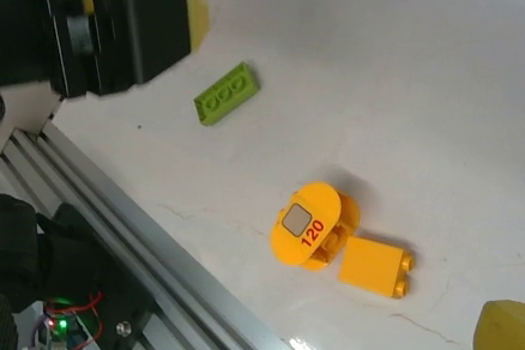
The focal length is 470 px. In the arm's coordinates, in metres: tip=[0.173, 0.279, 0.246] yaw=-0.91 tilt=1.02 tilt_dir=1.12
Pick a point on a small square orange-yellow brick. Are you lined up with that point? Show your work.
Small square orange-yellow brick: at (375, 266)
Going straight down, the gripper lands at: (479, 344)
Offset right in the picture ≈ -0.051 m
Offset up in the picture ≈ 0.047 m
Picture right, in the arm's axes = (cos(yaw), sin(yaw)) = (cos(-0.91), sin(-0.91)) = (0.614, -0.790)
Picture up, in the arm's axes = (-sin(yaw), cos(yaw)) = (0.790, 0.614)
Move = offset right * picture right + offset up * picture up = -0.051 * (0.614, -0.790) + 0.047 * (0.790, 0.614) = (0.006, 0.069) m
Goal = tip + move = (0.173, 0.279) + (0.006, 0.069) = (0.179, 0.348) m
Distance to move = sqrt(0.006^2 + 0.069^2) = 0.069 m
Lined up (within 0.02 m)? 0.069 >= 0.02, so no
